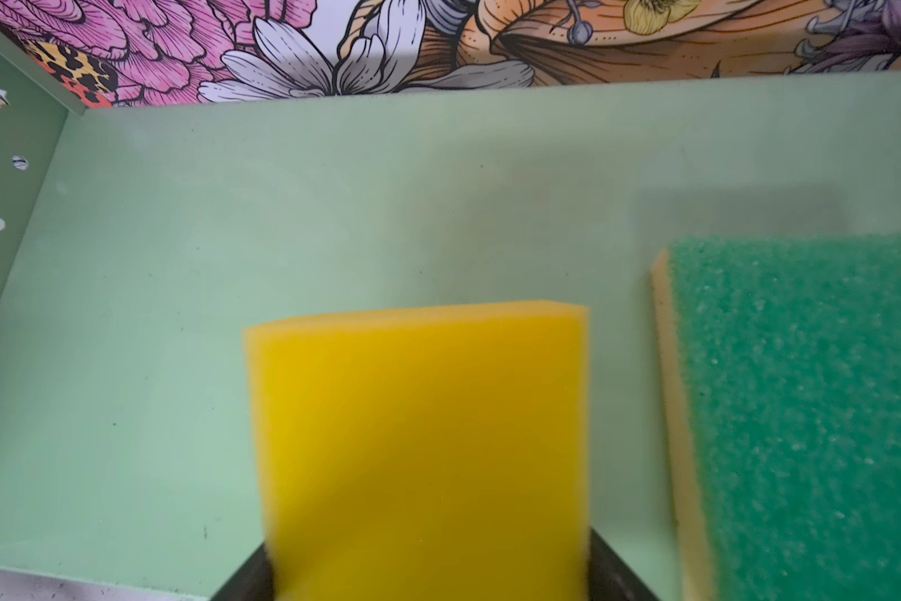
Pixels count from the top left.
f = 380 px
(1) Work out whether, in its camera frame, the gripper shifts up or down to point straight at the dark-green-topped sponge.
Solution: Direction: up.
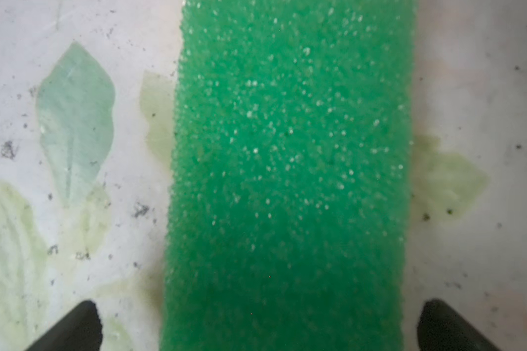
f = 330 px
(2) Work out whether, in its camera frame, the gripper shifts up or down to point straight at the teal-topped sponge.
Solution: Direction: up.
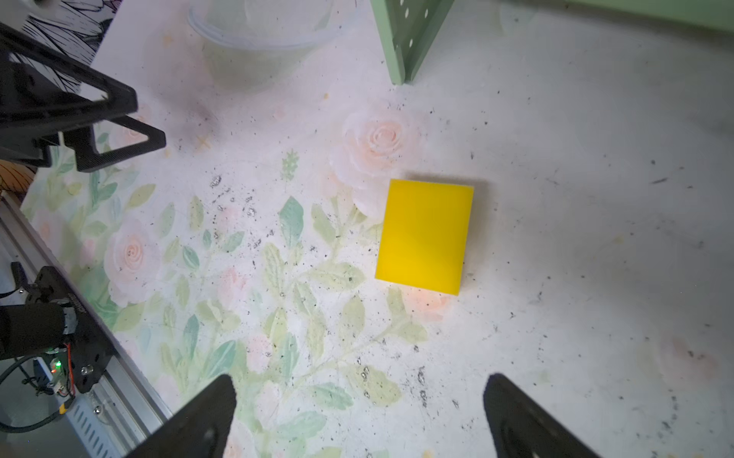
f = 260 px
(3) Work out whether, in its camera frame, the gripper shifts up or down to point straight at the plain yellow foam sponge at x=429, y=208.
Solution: Direction: up.
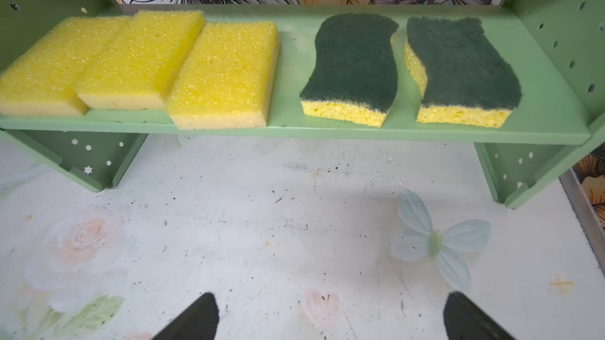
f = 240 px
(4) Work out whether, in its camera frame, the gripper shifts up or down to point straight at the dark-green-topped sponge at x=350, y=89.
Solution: Direction: up.
